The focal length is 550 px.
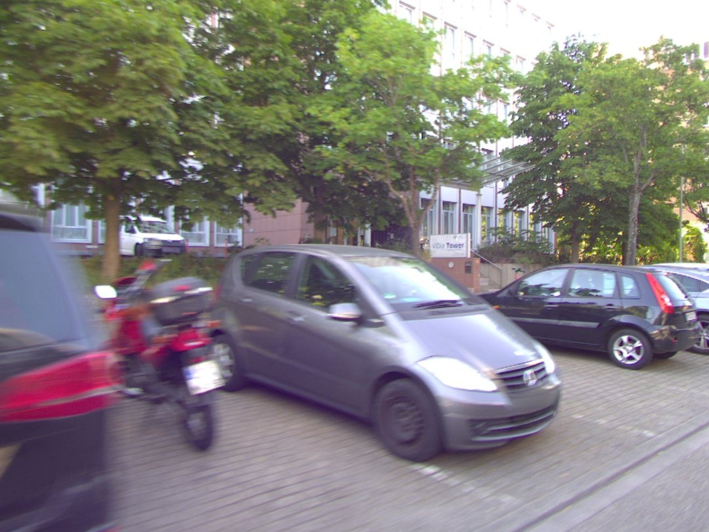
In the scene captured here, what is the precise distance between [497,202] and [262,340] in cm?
3184

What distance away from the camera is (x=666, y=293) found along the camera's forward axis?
25.5 ft

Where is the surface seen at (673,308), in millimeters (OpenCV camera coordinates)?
(4454, 573, 7768)

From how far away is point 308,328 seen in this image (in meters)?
4.94

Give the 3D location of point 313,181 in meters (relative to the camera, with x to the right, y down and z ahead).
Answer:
(-1.14, -2.25, 15.12)

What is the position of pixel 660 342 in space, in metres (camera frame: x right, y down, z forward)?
(4.27, 1.03, 7.78)

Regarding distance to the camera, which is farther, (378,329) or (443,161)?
(443,161)

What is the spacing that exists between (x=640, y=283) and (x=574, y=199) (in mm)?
18412

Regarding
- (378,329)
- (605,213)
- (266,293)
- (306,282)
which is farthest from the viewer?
(605,213)

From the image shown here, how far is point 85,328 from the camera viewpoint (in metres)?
2.59

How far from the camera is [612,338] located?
27.3ft

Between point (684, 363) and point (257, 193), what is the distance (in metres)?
9.03

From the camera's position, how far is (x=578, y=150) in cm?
2487

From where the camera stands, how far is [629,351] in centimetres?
797

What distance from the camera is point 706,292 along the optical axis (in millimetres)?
9604

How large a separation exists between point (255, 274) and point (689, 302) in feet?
20.1

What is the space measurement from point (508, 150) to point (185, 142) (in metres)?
19.4

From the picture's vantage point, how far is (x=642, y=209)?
25.3m

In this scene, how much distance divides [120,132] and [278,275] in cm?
891

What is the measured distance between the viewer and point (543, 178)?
27.4 metres

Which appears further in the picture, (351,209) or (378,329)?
(351,209)

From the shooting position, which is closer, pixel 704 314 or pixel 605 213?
pixel 704 314

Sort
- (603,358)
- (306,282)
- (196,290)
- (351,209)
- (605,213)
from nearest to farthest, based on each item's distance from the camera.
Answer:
(196,290) < (306,282) < (603,358) < (351,209) < (605,213)
